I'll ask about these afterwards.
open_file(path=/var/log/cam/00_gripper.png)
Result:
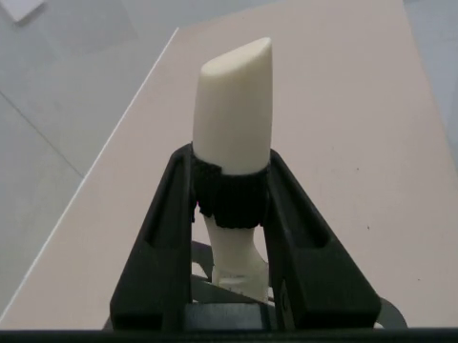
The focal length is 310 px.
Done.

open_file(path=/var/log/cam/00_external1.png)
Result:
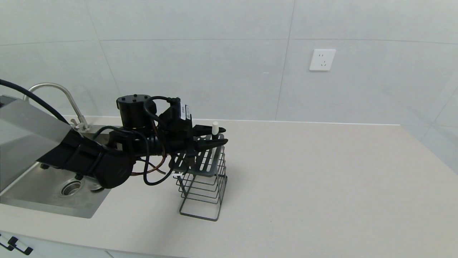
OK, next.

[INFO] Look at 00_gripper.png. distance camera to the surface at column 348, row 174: 0.43 metres
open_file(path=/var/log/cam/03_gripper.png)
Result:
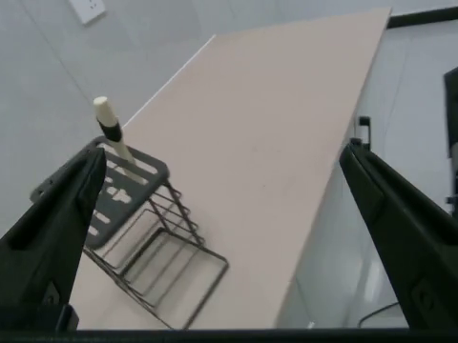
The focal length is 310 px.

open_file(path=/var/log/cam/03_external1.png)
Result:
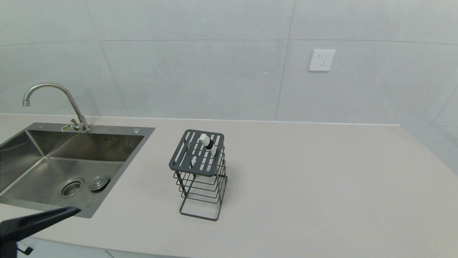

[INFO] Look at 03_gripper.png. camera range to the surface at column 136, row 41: 0.92 metres
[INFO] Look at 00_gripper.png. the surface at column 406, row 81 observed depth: 0.52 metres
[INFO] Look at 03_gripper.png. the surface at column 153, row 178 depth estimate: 0.33 metres
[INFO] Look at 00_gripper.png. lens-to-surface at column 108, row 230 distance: 0.50 metres
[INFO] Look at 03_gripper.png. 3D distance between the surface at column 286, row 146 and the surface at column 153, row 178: 0.34 metres
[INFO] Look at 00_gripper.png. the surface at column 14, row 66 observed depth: 0.49 metres
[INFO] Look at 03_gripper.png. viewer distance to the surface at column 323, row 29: 0.99 metres
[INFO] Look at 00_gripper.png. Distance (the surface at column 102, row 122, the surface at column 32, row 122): 0.18 metres
